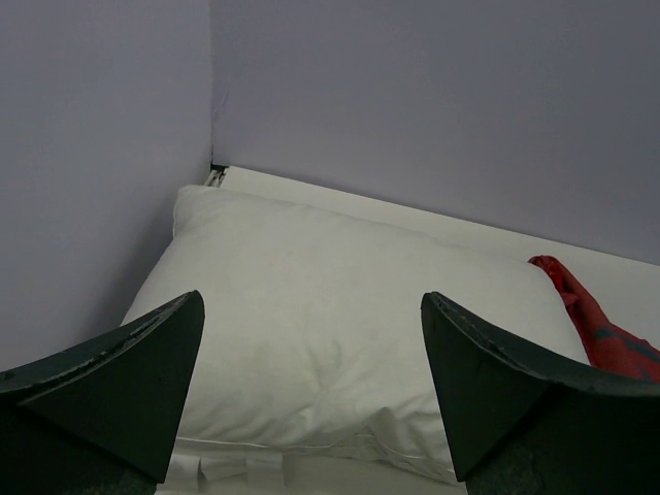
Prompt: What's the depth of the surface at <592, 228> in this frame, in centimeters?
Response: It's 91.9 cm away.

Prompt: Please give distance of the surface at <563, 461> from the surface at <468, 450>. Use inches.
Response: Looks like 1.7 in.

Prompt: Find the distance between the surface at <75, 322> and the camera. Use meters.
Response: 0.504 m.

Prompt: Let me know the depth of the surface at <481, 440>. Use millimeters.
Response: 94 mm from the camera.

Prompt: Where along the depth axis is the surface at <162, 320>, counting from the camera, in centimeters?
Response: Approximately 11.3 cm.

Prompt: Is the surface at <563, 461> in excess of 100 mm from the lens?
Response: No.

